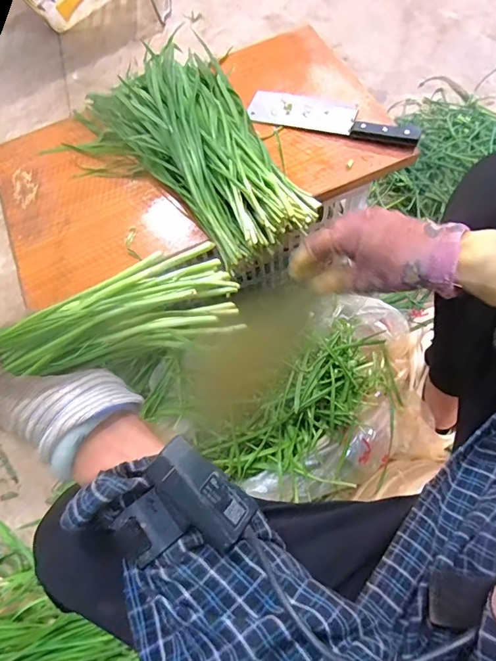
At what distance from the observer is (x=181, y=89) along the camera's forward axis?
0.59 m

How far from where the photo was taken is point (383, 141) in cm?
60.5

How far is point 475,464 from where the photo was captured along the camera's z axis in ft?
1.16

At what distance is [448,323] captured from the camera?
0.57 meters

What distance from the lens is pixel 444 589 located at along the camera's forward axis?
27.7 centimetres

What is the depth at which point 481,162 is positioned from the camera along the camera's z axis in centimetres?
42.4

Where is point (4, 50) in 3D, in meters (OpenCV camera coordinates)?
(-0.790, -0.910, 1.303)

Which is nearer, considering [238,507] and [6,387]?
[238,507]

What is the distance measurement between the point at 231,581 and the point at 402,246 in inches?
10.95

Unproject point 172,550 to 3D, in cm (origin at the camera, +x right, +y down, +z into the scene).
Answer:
(-4.7, 13.7, 25.0)

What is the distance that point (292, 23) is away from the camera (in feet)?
4.06

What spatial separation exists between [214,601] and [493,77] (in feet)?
4.47

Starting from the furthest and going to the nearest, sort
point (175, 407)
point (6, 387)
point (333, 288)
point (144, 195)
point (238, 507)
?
point (175, 407)
point (144, 195)
point (333, 288)
point (6, 387)
point (238, 507)

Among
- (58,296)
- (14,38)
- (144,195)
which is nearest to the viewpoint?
(58,296)

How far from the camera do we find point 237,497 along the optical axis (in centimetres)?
24.7

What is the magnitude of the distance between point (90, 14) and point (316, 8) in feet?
2.38

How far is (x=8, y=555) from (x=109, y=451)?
0.62m

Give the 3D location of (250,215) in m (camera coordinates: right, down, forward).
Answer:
(0.003, -0.147, 0.513)

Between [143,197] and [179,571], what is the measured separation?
0.52 m

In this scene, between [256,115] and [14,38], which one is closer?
[256,115]

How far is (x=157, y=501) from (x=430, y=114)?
1137 mm

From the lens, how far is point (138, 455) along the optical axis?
0.28 meters

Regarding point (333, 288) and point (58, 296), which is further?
point (58, 296)
